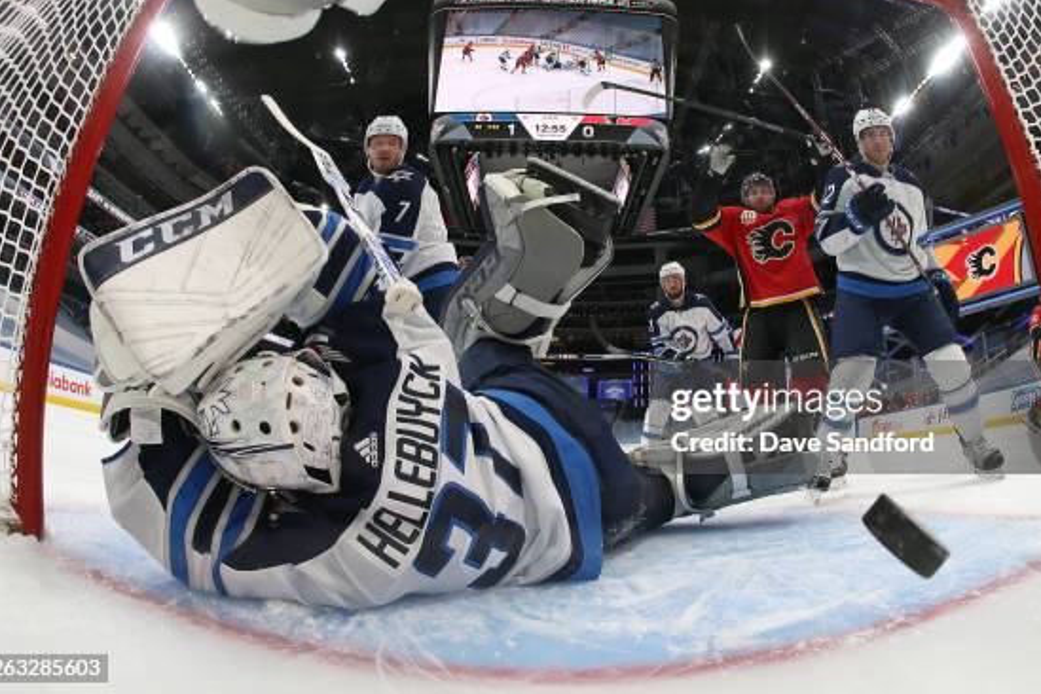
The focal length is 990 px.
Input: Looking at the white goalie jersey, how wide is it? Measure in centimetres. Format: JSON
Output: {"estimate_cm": 67}
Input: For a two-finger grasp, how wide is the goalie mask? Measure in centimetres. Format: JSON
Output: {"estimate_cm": 24}
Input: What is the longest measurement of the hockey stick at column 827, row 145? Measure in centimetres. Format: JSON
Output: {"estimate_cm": 140}
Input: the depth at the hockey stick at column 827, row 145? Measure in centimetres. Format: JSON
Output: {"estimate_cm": 418}
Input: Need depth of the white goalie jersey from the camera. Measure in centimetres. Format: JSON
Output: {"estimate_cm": 180}
